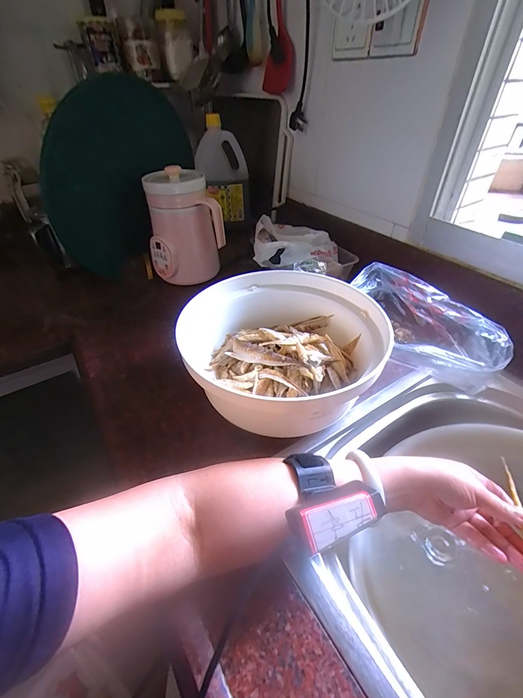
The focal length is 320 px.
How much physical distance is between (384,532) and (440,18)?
669mm

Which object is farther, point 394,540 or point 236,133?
point 236,133

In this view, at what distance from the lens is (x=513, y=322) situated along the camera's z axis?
459 millimetres

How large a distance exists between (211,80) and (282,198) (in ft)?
0.995

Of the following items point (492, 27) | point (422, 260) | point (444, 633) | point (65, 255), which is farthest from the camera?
point (65, 255)

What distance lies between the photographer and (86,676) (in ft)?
1.292

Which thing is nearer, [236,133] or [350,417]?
[350,417]

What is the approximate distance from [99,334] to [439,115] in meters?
0.627

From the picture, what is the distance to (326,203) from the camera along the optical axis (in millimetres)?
708

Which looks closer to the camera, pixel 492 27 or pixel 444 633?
pixel 444 633

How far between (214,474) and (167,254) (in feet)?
1.445

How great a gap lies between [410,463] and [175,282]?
51.1 cm

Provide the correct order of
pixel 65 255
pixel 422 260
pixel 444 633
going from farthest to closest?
pixel 65 255 > pixel 422 260 > pixel 444 633

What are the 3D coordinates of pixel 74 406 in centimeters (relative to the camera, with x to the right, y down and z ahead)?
(-36.0, 11.0, 61.1)

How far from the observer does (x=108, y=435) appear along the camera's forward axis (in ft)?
1.249

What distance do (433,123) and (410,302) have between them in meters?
0.275

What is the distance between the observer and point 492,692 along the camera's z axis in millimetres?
298

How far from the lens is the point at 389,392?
1.368 ft

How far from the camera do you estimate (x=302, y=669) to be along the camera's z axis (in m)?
0.227

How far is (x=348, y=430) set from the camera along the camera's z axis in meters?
0.381

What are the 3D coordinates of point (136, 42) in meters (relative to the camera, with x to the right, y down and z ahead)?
(-0.263, -0.647, 0.671)

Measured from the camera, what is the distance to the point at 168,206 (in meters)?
0.549

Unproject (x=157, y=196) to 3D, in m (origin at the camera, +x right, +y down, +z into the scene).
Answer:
(-0.176, -0.257, 0.537)
